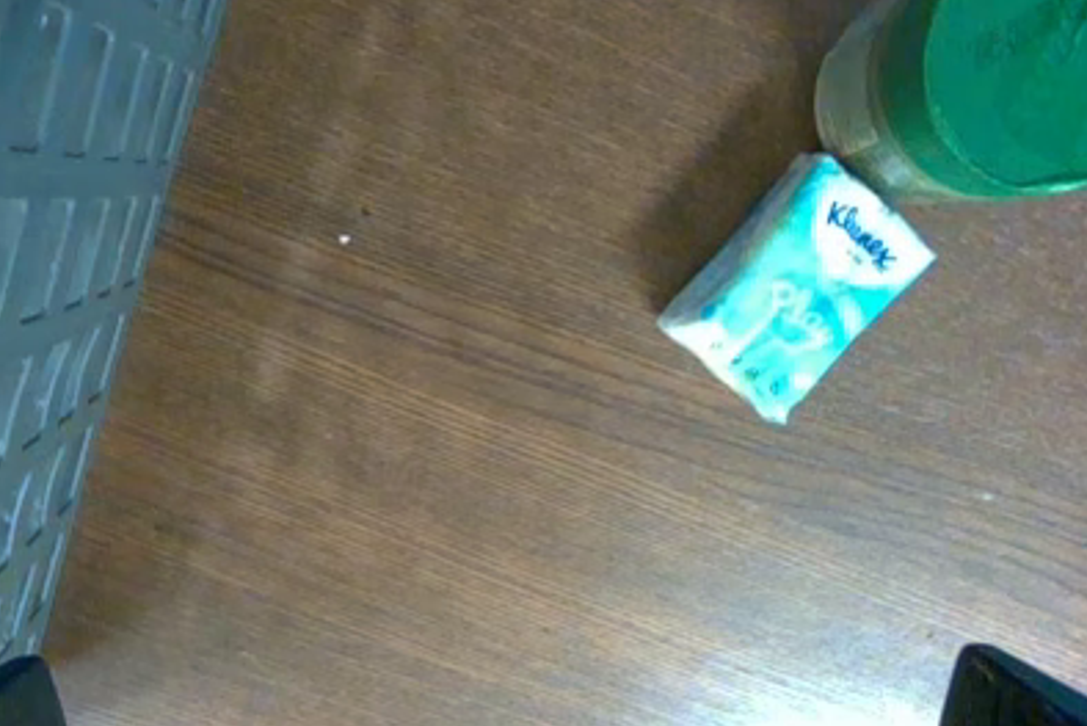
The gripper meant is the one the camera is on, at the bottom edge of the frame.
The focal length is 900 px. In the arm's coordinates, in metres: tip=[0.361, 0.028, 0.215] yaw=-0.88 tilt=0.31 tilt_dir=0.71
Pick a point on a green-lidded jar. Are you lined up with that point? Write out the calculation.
Green-lidded jar: pixel (1019, 56)
Where the gripper would land: (510, 386)
Gap right in the image ≈ 0.124 m
Gap up in the image ≈ 0.095 m
Image right, in the arm's axes = (cos(yaw), sin(yaw)) = (cos(-0.88), sin(-0.88)) = (0.637, -0.771)
Image up, in the arm's axes = (-sin(yaw), cos(yaw)) = (0.771, 0.637)
Move = gap right × image right + gap up × image up = 0.124 × (0.637, -0.771) + 0.095 × (0.771, 0.637) = (0.152, -0.035) m
New position = tip + move = (0.361, 0.028) + (0.152, -0.035) = (0.513, -0.007) m
Length of the move = √(0.152² + (-0.035)²) = 0.156 m
Lined up (within 0.02 m)? 0.156 ≥ 0.02, so no
